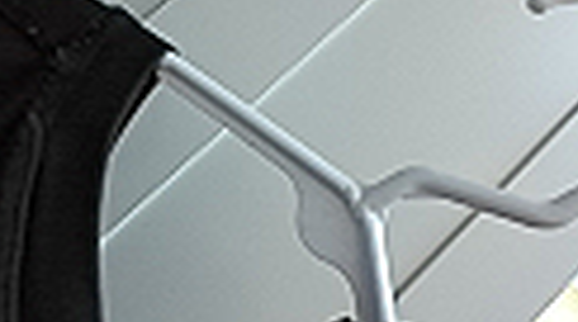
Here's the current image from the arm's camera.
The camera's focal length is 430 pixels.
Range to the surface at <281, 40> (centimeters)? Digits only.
32.3
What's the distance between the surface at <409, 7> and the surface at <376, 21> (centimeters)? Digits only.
3.0
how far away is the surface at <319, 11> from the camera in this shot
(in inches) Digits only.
12.8
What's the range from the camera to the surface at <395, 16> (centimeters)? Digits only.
33.5
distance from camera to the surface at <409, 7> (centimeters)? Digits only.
33.6
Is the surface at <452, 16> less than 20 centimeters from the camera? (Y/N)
N
